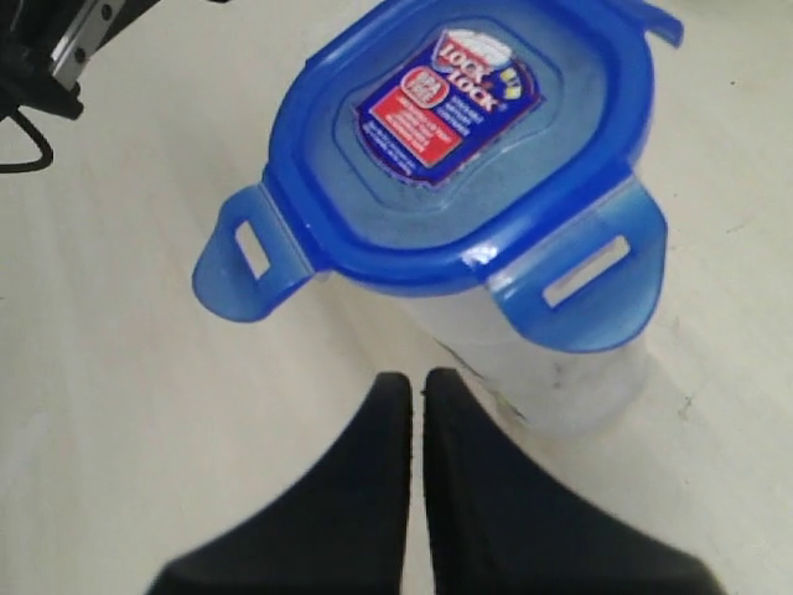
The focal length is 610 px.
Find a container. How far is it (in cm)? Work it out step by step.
Pixel: (455, 145)
Edge pixels: (283, 105), (664, 242)
Span in the image = √((664 - 283)² + (242 - 105)²) = 405 px
Real span ≈ 9.1 cm
Depth = focal length × real span / span in the image = 610 × 9.1 / 405 = 13.7 cm
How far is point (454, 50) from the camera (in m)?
0.14
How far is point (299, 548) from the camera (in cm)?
5.9
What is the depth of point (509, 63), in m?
0.13
